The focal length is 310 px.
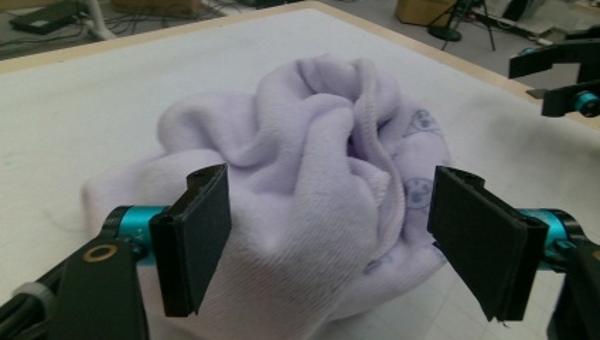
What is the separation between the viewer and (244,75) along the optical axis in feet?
1.12

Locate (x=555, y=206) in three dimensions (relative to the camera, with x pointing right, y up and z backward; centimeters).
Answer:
(21.3, -3.0, -25.5)

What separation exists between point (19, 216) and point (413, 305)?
24.4cm

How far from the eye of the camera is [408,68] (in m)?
0.41

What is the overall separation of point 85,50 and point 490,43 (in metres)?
2.83

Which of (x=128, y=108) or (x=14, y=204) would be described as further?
(x=128, y=108)

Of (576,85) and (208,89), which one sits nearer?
(576,85)

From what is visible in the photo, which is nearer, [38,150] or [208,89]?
[38,150]

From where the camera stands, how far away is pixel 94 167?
22.2cm

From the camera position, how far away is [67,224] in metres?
0.19

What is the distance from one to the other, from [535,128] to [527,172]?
0.10m

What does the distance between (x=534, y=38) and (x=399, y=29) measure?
3.992 ft

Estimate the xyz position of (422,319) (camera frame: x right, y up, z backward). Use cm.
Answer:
(6.9, -8.5, -17.3)

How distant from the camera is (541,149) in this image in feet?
1.03

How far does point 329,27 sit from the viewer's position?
0.49 m

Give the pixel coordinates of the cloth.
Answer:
[312,186]

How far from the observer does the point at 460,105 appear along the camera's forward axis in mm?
359

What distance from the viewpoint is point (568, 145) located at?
32.6 cm
